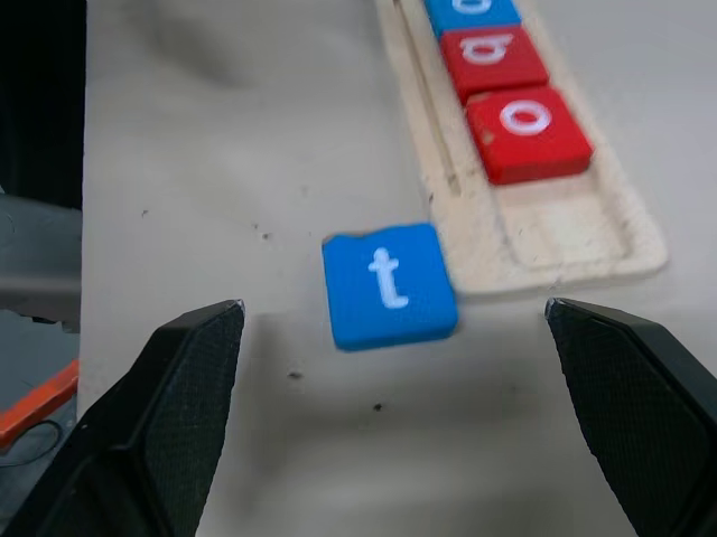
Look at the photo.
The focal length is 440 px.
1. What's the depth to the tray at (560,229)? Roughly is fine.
roughly 12 cm
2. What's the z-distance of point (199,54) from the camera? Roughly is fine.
roughly 17 cm
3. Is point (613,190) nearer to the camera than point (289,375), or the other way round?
point (289,375)
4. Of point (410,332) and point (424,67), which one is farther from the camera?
point (424,67)
